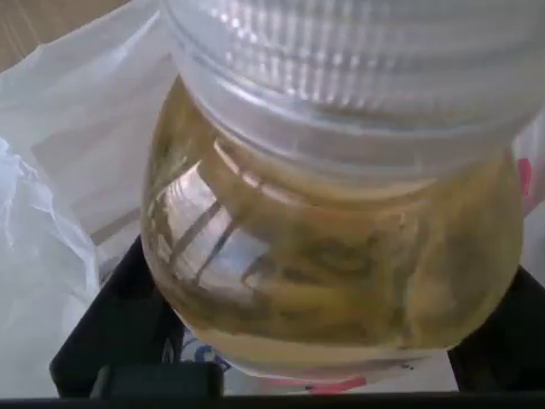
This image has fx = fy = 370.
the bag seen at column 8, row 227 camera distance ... 12.4 centimetres
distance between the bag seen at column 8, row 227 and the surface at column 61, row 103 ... 7.4 centimetres
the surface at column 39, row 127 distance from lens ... 15.3 centimetres
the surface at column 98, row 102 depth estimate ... 18.5 centimetres
